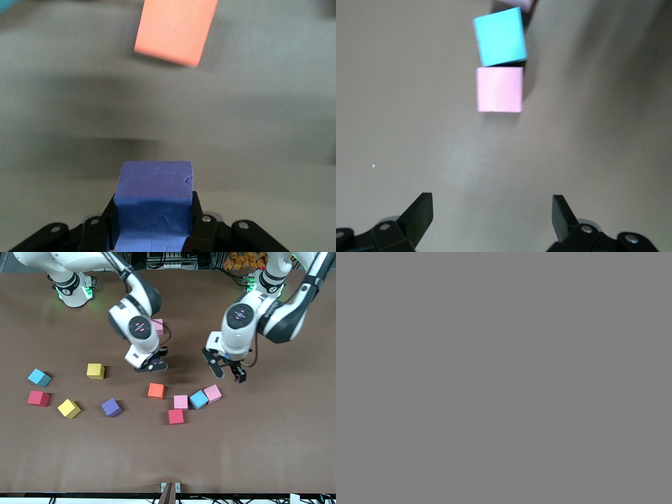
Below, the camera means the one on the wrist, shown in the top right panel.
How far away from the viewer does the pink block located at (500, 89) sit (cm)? 27.6 cm
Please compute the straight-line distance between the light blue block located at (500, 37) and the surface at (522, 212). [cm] 31.9 cm
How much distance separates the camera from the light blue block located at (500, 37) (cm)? 26.2 cm
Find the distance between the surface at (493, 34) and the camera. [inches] 10.3 in
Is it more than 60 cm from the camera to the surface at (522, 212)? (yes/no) no
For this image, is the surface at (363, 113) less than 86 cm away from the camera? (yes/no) yes
